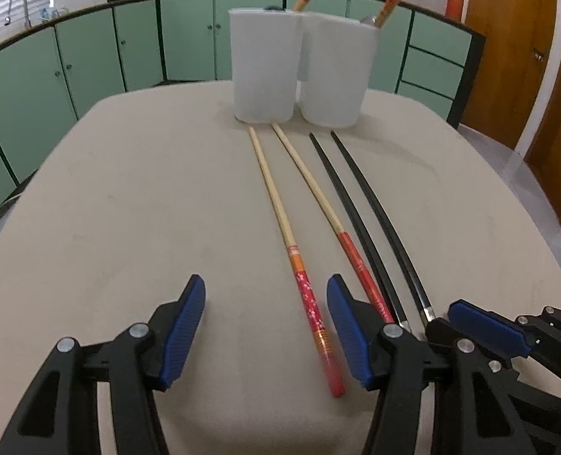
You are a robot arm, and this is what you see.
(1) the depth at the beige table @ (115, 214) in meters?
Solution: 0.168
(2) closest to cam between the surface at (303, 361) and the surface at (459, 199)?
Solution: surface at (303, 361)
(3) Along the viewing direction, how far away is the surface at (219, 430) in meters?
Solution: 0.090
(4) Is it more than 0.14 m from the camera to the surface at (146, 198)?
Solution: yes
